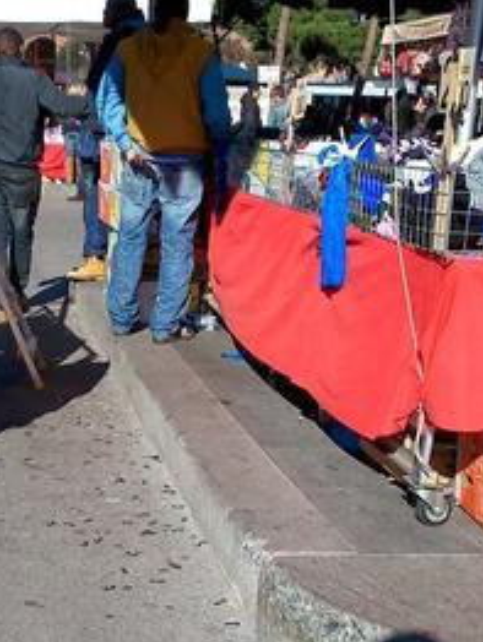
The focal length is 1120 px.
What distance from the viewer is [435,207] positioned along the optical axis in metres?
4.28

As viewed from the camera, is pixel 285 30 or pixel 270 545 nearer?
pixel 270 545

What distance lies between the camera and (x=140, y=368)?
20.5 feet

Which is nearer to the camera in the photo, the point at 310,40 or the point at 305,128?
the point at 305,128

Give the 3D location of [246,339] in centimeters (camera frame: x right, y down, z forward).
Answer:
(2, 10, 597)

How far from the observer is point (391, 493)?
4489 millimetres

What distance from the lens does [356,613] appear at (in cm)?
329

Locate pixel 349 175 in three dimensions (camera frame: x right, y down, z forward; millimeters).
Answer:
(452, -621, 4840)

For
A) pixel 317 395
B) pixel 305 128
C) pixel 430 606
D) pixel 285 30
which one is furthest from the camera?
pixel 285 30

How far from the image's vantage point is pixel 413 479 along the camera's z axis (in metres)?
4.23

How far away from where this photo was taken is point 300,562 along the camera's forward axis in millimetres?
3619

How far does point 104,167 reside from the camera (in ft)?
28.7

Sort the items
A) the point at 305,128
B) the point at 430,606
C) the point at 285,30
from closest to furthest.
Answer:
the point at 430,606
the point at 305,128
the point at 285,30

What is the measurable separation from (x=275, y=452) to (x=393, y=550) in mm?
1118

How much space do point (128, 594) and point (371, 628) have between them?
1014 millimetres

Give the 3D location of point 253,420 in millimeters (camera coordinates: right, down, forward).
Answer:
(54, 474, 5380)

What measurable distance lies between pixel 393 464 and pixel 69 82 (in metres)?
17.9

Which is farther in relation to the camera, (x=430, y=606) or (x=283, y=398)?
(x=283, y=398)

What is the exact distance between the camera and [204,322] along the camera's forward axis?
7.36 meters

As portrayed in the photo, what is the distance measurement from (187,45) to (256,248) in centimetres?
126

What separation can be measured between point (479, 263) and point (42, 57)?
309 inches

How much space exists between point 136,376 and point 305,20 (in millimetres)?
28880

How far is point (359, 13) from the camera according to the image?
99.6ft
